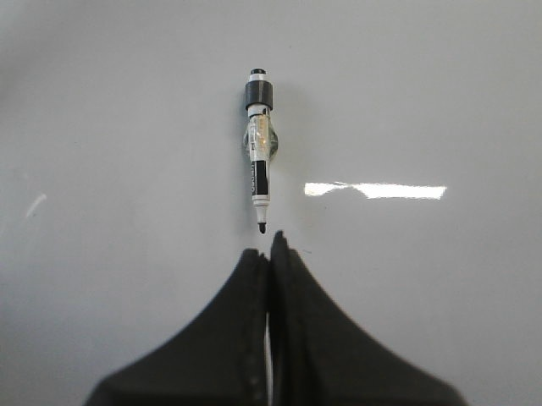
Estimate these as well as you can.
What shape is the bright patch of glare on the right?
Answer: It is a long, thin horizontal strip.
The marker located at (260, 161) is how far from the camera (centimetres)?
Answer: I'd estimate 33.5 cm.
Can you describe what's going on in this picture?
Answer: A white and black marker is seen against a plain, pale grey surface, with its dark tip pointing down. A dark, blurry gripper reaches up from the bottom of the view toward it. A bright streak of light reflects off the surface to the right.
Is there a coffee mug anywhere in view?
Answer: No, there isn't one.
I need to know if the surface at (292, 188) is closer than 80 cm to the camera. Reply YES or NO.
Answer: YES.
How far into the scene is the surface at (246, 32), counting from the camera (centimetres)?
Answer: The camera is 37.8 cm from the surface at (246, 32).
